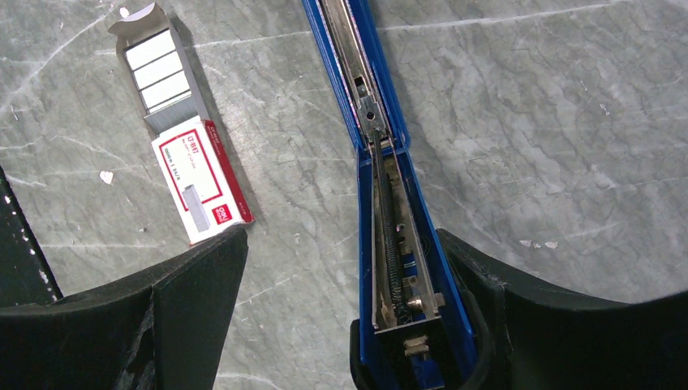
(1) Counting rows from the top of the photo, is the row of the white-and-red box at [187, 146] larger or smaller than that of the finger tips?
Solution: smaller
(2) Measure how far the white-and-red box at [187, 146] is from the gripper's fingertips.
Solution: 11.7 centimeters
